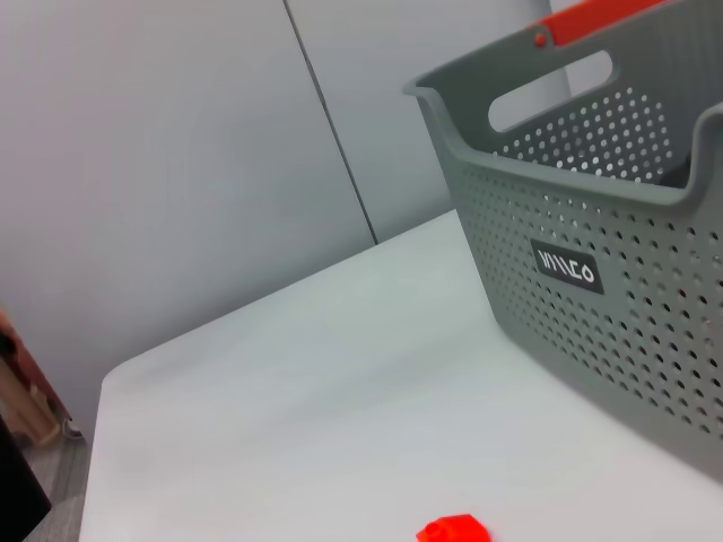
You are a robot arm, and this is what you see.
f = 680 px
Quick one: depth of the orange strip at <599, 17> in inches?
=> 19.9 inches from the camera.
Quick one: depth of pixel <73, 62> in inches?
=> 26.5 inches from the camera.
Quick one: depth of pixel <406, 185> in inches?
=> 31.5 inches from the camera.
